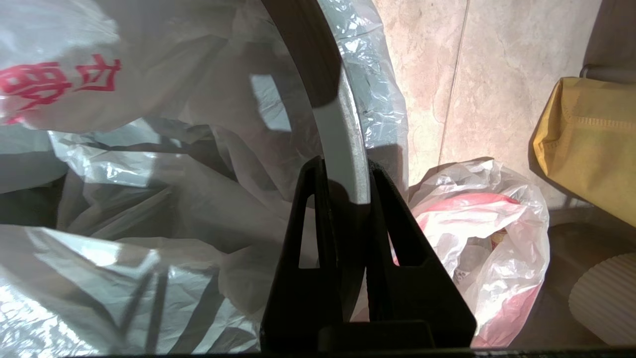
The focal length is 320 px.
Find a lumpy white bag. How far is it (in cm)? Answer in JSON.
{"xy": [477, 234], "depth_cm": 42.8}
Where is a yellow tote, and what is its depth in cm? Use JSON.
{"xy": [586, 144], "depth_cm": 43.1}
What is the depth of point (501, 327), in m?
0.37
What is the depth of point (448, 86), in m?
0.44
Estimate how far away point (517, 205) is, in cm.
41.7
